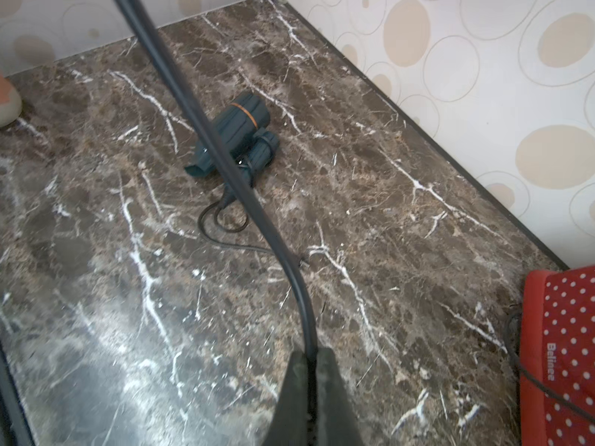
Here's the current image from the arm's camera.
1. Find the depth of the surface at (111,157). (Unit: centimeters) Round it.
43 centimeters
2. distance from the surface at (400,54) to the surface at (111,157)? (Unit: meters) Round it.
0.57 meters
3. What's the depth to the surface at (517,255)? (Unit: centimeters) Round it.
41 centimeters
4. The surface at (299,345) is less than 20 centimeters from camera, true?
No
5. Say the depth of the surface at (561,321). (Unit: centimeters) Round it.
31 centimeters
